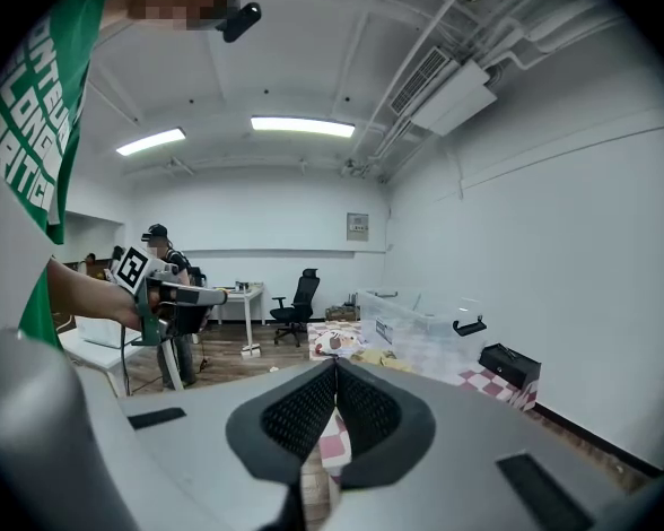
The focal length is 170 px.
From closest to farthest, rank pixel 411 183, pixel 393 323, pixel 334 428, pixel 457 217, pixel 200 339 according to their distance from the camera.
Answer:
pixel 334 428, pixel 393 323, pixel 457 217, pixel 200 339, pixel 411 183

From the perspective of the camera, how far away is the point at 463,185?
65.08 inches

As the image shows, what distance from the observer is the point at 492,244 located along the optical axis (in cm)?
133.4

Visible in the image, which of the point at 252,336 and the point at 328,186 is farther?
the point at 328,186

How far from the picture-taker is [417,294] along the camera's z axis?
105.7cm

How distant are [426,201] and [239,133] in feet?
10.231

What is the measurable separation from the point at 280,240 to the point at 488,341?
339.7cm

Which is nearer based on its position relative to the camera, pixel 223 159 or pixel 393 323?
pixel 393 323

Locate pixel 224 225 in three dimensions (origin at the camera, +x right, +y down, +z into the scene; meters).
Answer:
(-2.012, -0.768, 2.882)

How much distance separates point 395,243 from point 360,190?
1298 mm

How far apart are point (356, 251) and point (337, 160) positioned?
173.2 cm

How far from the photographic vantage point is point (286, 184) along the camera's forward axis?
306.5 centimetres

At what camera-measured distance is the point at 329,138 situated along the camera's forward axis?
251.5 centimetres

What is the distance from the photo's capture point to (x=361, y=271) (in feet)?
11.271

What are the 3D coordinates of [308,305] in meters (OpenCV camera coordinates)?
(-0.358, 0.615, 2.558)

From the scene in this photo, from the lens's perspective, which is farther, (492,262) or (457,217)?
(457,217)

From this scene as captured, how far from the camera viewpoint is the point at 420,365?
1.737 feet

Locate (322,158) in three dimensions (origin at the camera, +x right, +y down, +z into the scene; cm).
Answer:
(-17.6, -187.1, 274.5)

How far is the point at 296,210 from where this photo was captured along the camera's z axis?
3124mm

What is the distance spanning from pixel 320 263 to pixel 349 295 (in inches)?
34.84

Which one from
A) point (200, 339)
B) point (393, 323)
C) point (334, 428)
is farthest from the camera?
point (200, 339)

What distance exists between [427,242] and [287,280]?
2530mm

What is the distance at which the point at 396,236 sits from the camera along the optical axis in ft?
10.341
